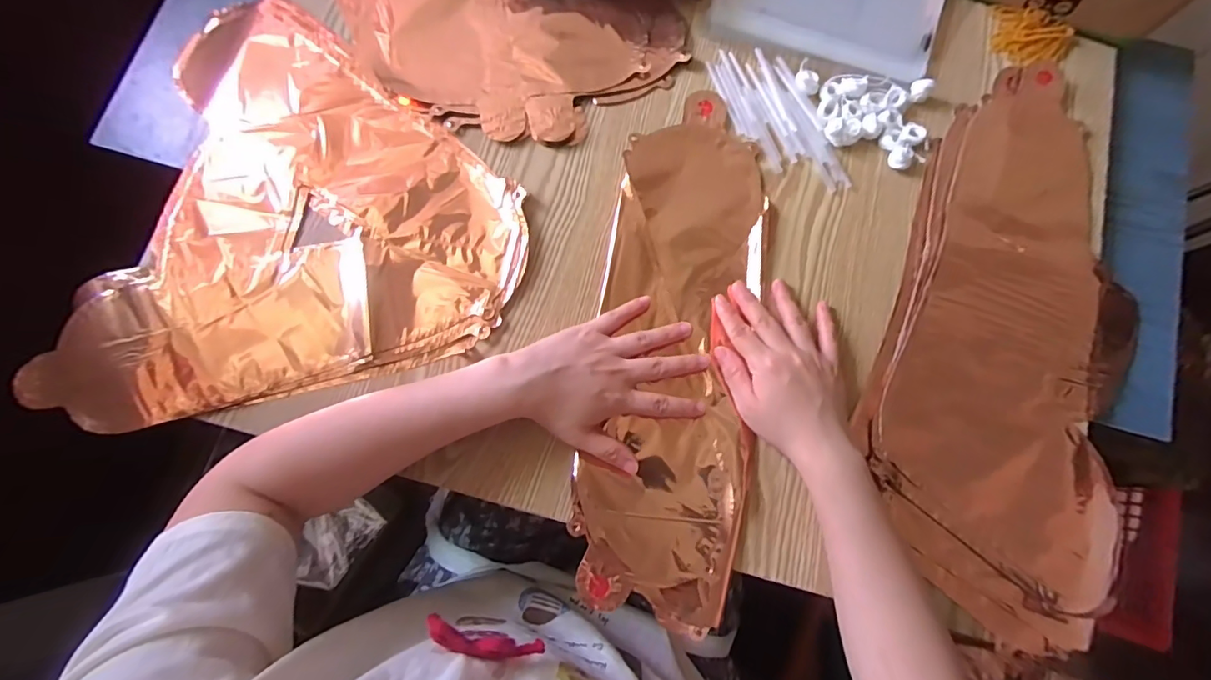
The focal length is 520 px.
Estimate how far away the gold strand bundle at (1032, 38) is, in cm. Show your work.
Opposite edges: (991, 34), (1074, 34)
Real size ≈ 7.8 cm
Apparent size = 1074 − 991 = 83 px
Depth = focal length × real size ÷ apparent size = 520 × 7.8 ÷ 83 = 48.9 cm
